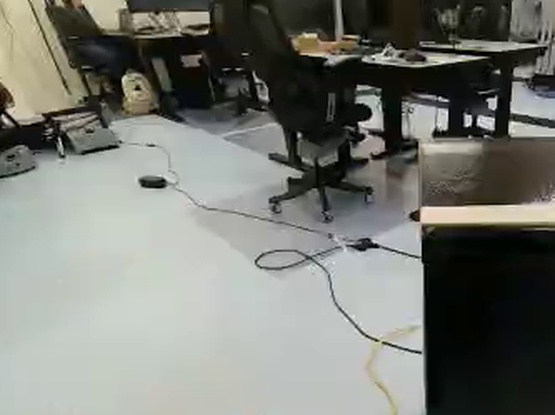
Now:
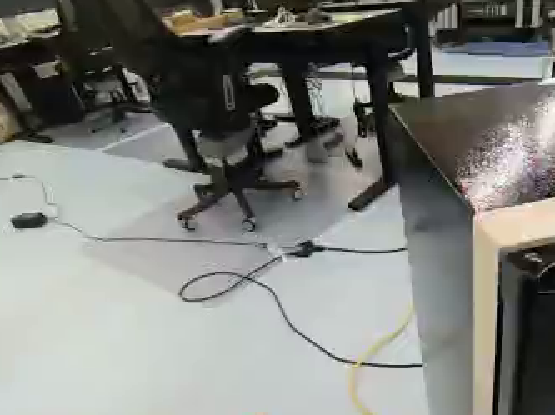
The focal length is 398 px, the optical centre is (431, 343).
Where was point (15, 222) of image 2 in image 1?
[142, 181]
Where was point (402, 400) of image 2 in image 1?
[406, 377]
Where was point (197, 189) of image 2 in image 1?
[289, 180]
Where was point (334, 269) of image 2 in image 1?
[381, 264]
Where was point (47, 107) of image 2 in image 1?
[185, 92]
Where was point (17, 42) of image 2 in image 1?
[172, 34]
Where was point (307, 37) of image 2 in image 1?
[403, 72]
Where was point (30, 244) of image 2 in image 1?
[149, 201]
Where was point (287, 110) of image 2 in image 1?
[378, 127]
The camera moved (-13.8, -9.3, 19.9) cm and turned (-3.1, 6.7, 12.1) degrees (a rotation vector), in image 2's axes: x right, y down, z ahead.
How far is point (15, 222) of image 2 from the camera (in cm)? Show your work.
Match in image 1: (142, 181)
Lens distortion: too large to triangulate
Depth by eye: about 234.5 cm
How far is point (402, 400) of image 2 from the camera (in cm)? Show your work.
Match in image 1: (406, 377)
Lens distortion: small
Without the rotation = (406, 377) rotated by (3.1, -6.7, -12.1) degrees = (365, 365)
Disparity in x = 365 - 402 = -37 px
Pixels from centre = 365 - 431 = -66 px
Depth = (focal length * move right - pixels from centre * move ahead) / disparity = (398 * (-13.8) - (-66) * 19.9) / (-37) = (-5492.4 - (-1313.4)) / (-37) = -4179 / (-37) = 112.9 cm
